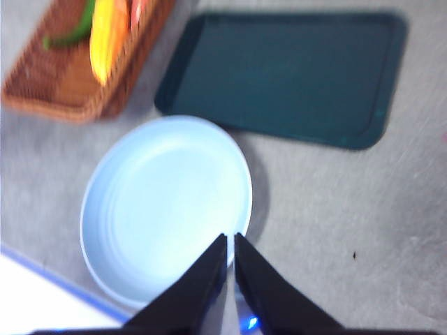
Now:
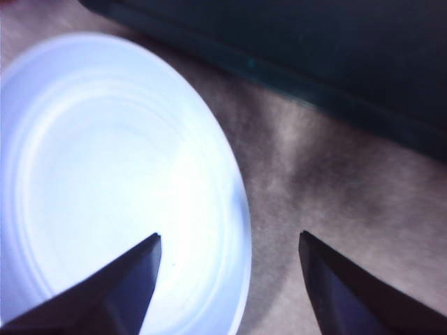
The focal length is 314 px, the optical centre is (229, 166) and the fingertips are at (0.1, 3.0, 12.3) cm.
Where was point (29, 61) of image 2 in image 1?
[141, 132]
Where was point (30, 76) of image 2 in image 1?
[142, 137]
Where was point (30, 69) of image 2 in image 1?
[142, 135]
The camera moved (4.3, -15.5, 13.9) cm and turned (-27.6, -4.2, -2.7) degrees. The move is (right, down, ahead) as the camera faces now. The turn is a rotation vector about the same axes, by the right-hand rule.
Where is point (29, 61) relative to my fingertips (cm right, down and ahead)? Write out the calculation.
Same point in image 1: (141, 132)
Lens distortion: small
With the camera's turn undone = (141, 132) rotated by (27.6, 4.2, 2.7) degrees = (157, -46)
Disparity in x = 157 - 29 = 128 px
Pixels from centre = 157 - 229 = -72 px
Depth = (focal length * move right - pixels from centre * move ahead) / disparity = (314 * 4.3 - (-72) * 13.9) / 128 = (1350.2 - (-1000.8)) / 128 = 2351 / 128 = 18.4 cm
Right of the camera = (x - centre x) * depth / focal length = (29 - 229) * 18.4 / 314 = -11.7 cm
Down from the camera = (y - centre y) * depth / focal length = (61 - 166) * 18.4 / 314 = -6.2 cm
Offset = (right, down, depth) - fingertips = (-11.7, -6.2, 18.4) - (0.1, 3.0, 12.3) = (-11.8, -9.2, 6.1) cm
Between the fingers? no
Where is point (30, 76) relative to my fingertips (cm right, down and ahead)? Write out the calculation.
Same point in image 1: (142, 137)
Lens distortion: small
With the camera's turn undone = (142, 137) rotated by (27.6, 4.2, 2.7) degrees = (159, -39)
Disparity in x = 159 - 30 = 129 px
Pixels from centre = 159 - 229 = -70 px
Depth = (focal length * move right - pixels from centre * move ahead) / disparity = (314 * 4.3 - (-70) * 13.9) / 129 = (1350.2 - (-973)) / 129 = 2323.2 / 129 = 18.0 cm
Right of the camera = (x - centre x) * depth / focal length = (30 - 229) * 18.0 / 314 = -11.4 cm
Down from the camera = (y - centre y) * depth / focal length = (76 - 166) * 18.0 / 314 = -5.2 cm
Offset = (right, down, depth) - fingertips = (-11.4, -5.2, 18.0) - (0.1, 3.0, 12.3) = (-11.5, -8.2, 5.7) cm
Between the fingers? no
